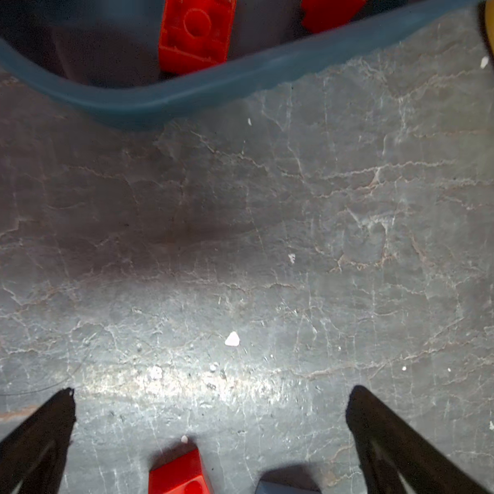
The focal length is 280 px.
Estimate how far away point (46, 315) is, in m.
0.150
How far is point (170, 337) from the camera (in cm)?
16.3
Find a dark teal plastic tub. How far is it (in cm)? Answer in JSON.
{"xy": [138, 107], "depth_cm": 8.8}
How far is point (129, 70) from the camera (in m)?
0.145
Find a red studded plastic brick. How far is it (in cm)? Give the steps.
Location: (196, 21)
Opposite edges: (159, 37), (230, 37)
Apparent size = 230 − 159 = 71 px
Real size ≈ 3.3 cm
Distance from the camera = focal length × real size / apparent size = 280 × 3.3 / 71 = 13.0 cm
